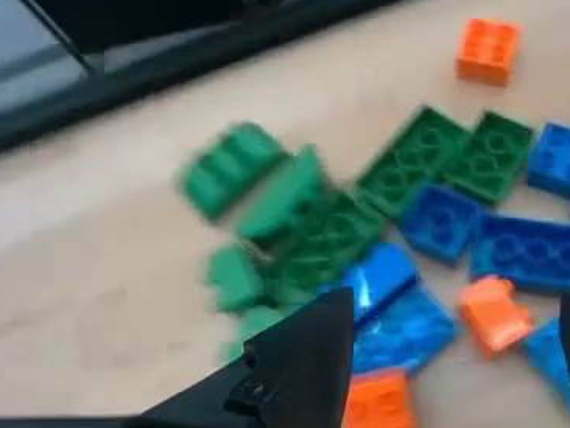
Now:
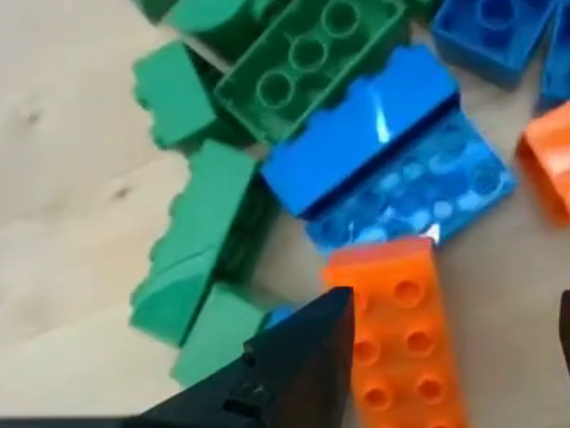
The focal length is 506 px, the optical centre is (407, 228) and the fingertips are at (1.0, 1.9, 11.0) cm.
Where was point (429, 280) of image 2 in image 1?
[399, 394]
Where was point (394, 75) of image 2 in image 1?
[375, 261]
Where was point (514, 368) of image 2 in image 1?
out of view
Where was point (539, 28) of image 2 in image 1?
[467, 231]
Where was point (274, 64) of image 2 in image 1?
[296, 254]
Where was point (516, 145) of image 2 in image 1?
[458, 305]
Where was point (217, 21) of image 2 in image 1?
[260, 228]
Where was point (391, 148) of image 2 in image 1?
[376, 309]
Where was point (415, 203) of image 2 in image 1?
[392, 345]
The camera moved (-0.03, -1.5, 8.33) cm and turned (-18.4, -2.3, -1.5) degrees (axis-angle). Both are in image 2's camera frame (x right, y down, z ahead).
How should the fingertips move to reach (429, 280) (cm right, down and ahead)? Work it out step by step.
Same point in image 1: (399, 394)
Lens distortion: small
Without the rotation = (399, 394) rotated by (18.4, 2.3, 1.5) degrees = (417, 226)
Shift in y = 226 - 280 = -54 px
Pixels from centre = 226 - 228 = -2 px
Depth = (focal length × move down - pixels from centre × move ahead) / shift = (506 × (-1.5) - (-2) × 8.33) / (-54) = (-759 - (-16.66)) / (-54) = -742.34 / (-54) = 13.7 cm
Right of the camera = (x - centre x) × depth / focal length = (429 - 407) × 13.7 / 506 = 0.6 cm
Down from the camera = (y - centre y) × depth / focal length = (280 - 228) × 13.7 / 506 = 1.4 cm
From the fingertips = (right, down, depth) - fingertips = (0.6, 1.4, 13.7) - (1.0, 1.9, 11.0) = (-0.4, -0.5, 2.7) cm
Between the fingers? no
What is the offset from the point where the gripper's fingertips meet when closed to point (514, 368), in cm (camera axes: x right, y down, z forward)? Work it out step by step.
Same point in image 1: out of view, so can't triangulate
Depth ≈ 17.1 cm
Right of the camera = (x - centre x) × depth / focal length = (514 - 407) × 17.1 / 506 = 3.6 cm
Down from the camera = (y - centre y) × depth / focal length = (368 - 228) × 17.1 / 506 = 4.7 cm
From the fingertips = (right, down, depth) - fingertips = (3.6, 4.7, 17.1) - (1.0, 1.9, 11.0) = (2.6, 2.8, 6.1) cm
Between the fingers? no
